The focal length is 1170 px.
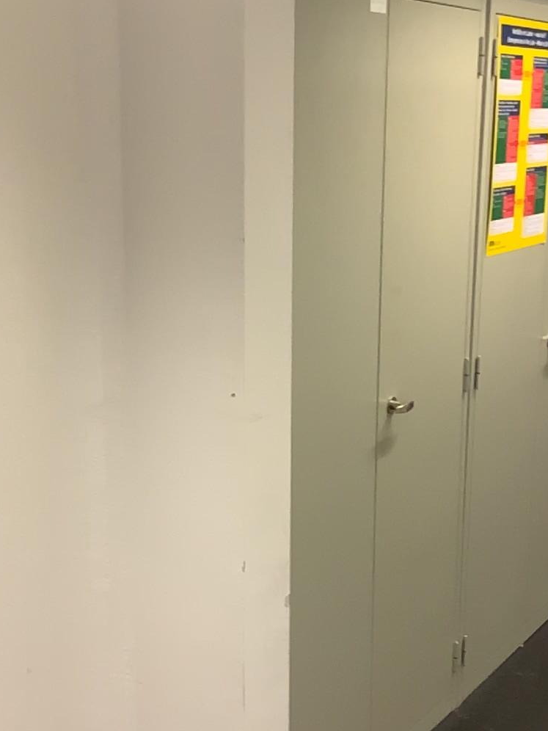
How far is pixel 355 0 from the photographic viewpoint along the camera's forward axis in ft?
7.94

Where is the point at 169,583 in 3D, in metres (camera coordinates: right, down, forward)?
(-0.20, 0.41, 2.17)

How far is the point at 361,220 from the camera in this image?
252cm

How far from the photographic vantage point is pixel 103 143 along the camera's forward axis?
2.02 m

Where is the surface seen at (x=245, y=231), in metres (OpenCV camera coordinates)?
(-0.05, -0.23, 1.99)

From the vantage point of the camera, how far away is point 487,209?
10.2 feet

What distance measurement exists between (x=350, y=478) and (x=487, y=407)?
754mm

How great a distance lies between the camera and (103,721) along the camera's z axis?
2.27 metres

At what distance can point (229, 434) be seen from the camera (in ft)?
6.72

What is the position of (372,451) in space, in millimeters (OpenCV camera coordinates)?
(227, 199, 2697)

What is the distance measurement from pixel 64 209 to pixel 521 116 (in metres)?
1.66

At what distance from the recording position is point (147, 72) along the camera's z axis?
200cm

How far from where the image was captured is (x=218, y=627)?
212 cm

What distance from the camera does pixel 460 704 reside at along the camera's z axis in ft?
10.7
